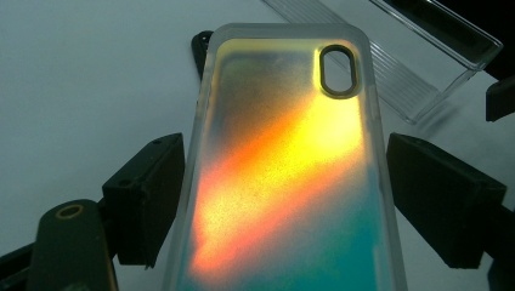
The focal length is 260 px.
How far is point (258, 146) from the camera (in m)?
0.091
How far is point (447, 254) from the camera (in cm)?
7.3
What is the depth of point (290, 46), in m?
0.107
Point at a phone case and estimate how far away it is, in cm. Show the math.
Location: (287, 227)
Endpoints: (188, 157), (384, 157)
Size in the image = 384 - 188 = 196 px
Actual size ~ 6.5 cm
Distance = focal length * actual size / size in the image = 260 * 6.5 / 196 = 8.6 cm
